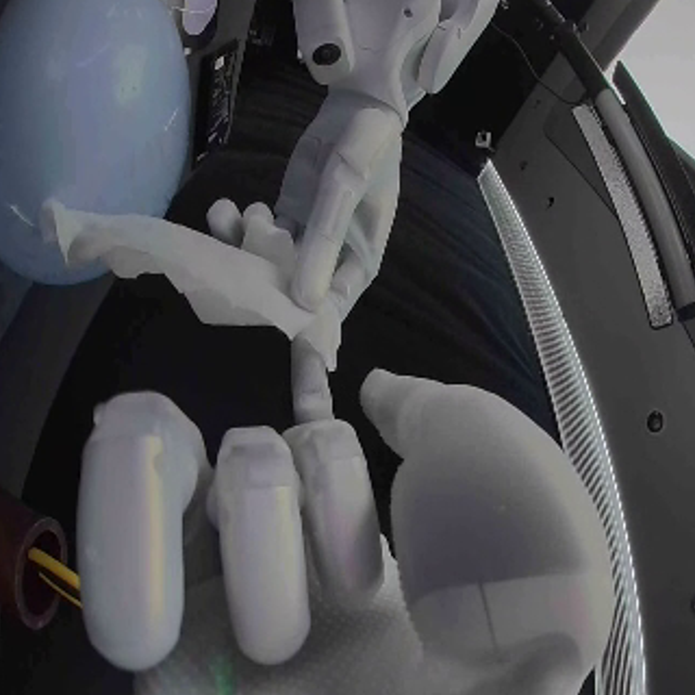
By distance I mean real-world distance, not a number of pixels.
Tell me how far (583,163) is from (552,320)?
2.927 ft

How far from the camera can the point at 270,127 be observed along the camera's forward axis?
1.439 metres

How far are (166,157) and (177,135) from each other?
0.016 meters

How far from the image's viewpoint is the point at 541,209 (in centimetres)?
176.9

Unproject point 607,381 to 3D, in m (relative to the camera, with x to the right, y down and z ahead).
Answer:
(1.352, 0.093, 1.134)

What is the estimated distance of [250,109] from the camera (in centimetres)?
146.3

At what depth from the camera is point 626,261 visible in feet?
3.537

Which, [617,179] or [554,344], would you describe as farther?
[554,344]

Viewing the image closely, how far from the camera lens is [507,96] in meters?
2.114

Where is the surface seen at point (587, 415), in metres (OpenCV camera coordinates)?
(1.298, 0.258, 1.213)

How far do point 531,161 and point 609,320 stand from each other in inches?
52.18

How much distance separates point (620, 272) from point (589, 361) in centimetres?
44.0

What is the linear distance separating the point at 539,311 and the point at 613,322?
57.1 cm

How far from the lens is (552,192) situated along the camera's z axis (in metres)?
1.665

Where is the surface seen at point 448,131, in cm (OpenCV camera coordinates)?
(93.7, -174.6, 251.8)

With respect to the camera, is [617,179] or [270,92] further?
[270,92]

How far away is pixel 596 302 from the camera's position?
126.6 cm

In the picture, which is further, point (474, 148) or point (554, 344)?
point (474, 148)

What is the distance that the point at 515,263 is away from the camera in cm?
199.5

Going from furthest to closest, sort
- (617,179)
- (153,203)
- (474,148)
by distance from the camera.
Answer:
(474,148)
(617,179)
(153,203)

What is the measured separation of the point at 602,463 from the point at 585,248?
1029 millimetres

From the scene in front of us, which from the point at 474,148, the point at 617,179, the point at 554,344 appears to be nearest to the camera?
the point at 617,179

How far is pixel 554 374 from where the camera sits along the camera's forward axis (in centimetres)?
148.6
